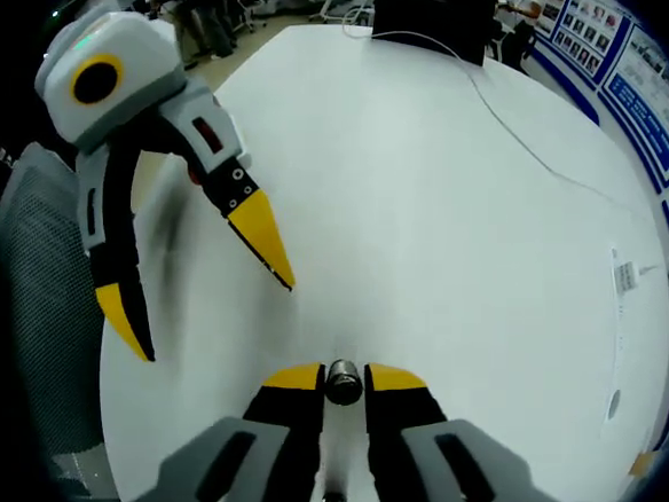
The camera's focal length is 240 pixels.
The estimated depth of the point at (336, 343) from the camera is 5.6 in.
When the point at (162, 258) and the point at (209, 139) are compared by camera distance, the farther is the point at (162, 258).
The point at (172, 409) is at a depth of 4.8 in.
